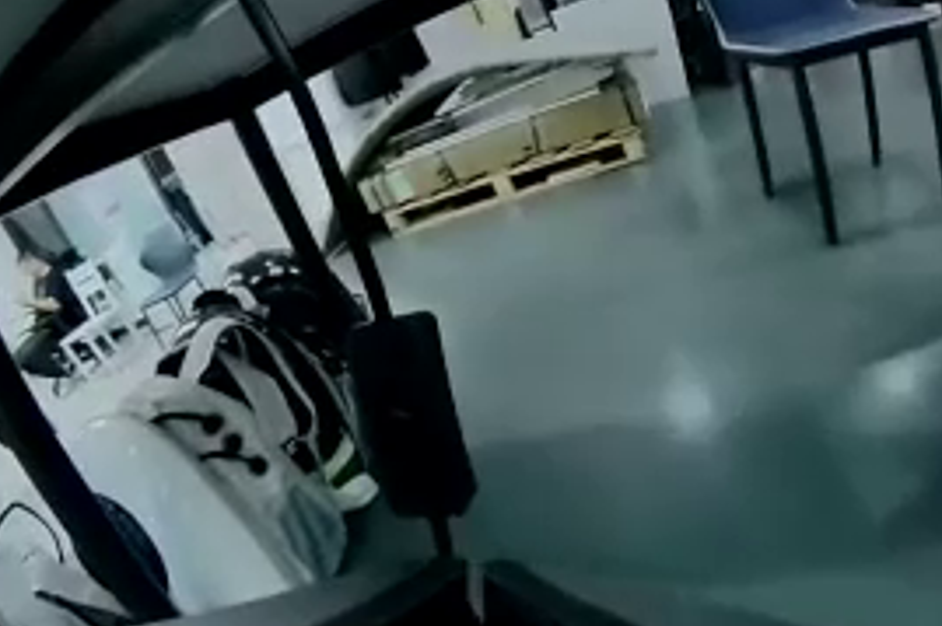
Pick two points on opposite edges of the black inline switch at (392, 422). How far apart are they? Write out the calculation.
Actual span ≈ 2.7 cm
Edge pixels: (358, 431), (454, 408)
Apparent span = sqrt((454 - 358)^2 + (431 - 408)^2) = 99 px
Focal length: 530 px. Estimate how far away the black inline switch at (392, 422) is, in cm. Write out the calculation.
Distance = focal length * actual span / apparent span = 530 * 2.7 / 99 = 14.5 cm
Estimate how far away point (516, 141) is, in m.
2.107
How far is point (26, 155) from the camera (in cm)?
27.5
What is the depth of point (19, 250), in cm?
394.6
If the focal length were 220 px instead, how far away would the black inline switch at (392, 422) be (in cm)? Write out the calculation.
Distance = focal length * actual span / apparent span = 220 * 2.7 / 99 = 6.0 cm
